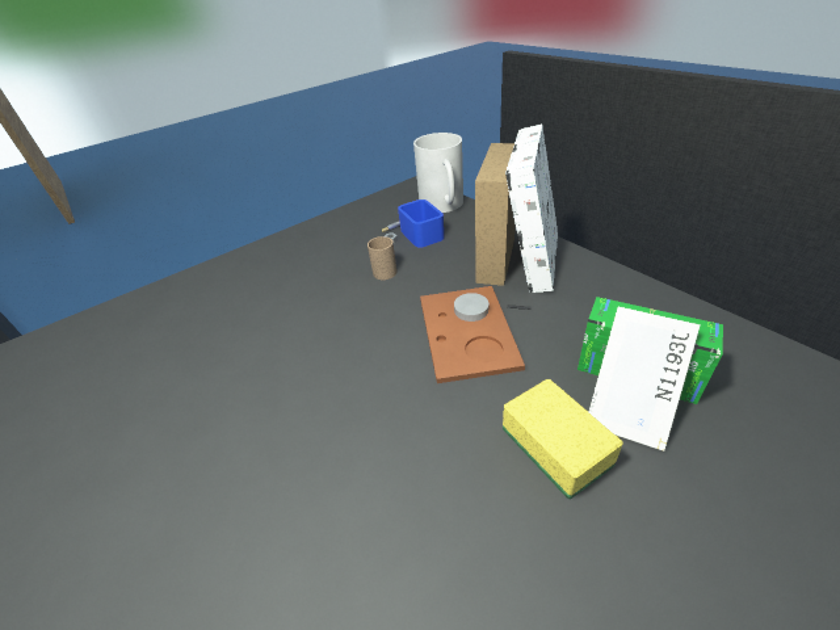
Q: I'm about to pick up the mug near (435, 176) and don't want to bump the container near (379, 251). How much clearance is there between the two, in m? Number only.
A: 0.160
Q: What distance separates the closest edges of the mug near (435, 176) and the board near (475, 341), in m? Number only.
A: 0.211
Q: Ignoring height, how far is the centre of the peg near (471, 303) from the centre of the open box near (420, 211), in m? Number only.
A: 0.226
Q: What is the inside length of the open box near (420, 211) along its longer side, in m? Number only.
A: 0.066
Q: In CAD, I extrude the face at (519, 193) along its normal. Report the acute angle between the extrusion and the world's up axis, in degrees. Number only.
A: 90
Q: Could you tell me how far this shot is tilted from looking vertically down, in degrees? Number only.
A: 50
